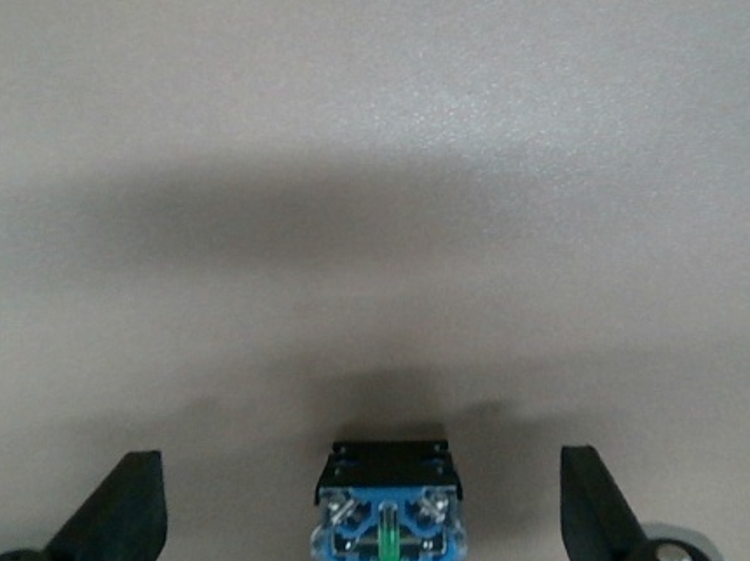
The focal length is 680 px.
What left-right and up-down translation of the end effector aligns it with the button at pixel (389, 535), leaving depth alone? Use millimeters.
7 right and 15 down
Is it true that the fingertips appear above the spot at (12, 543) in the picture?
yes
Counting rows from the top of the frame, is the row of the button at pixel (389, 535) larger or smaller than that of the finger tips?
larger
